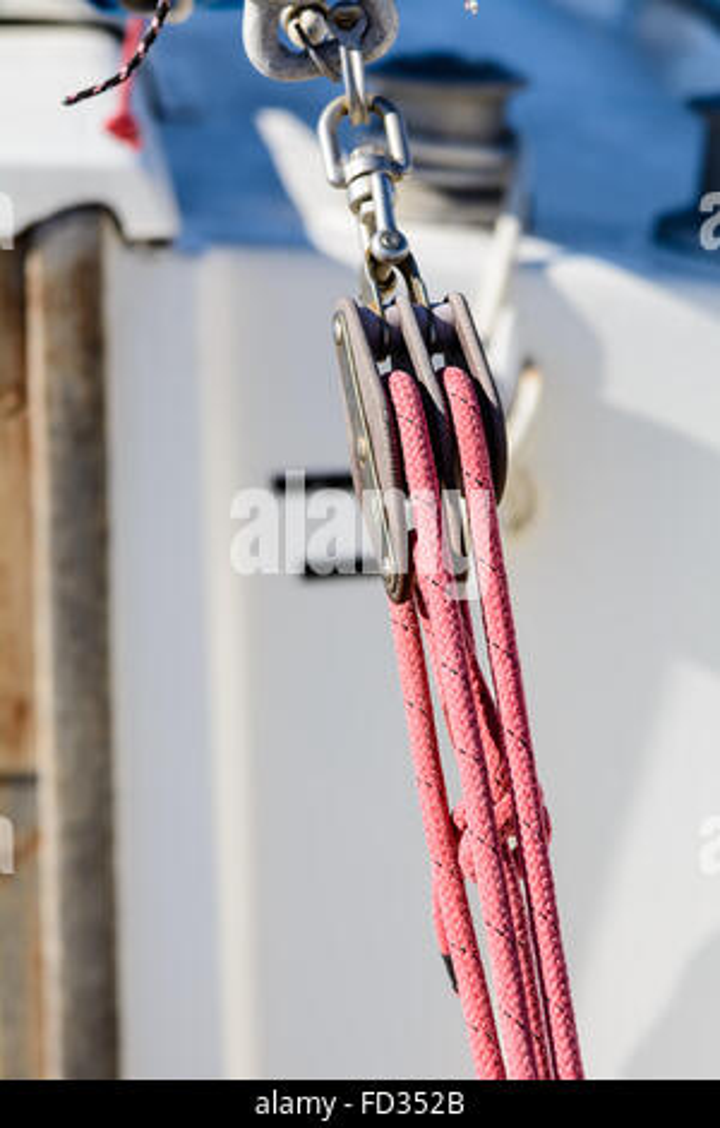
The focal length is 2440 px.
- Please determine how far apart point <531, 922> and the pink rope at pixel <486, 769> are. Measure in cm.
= 6.4
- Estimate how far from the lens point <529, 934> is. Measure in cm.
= 80.5
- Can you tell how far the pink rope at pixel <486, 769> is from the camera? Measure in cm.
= 77.9
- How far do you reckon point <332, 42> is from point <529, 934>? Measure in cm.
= 30.4
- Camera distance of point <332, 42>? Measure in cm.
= 81.7
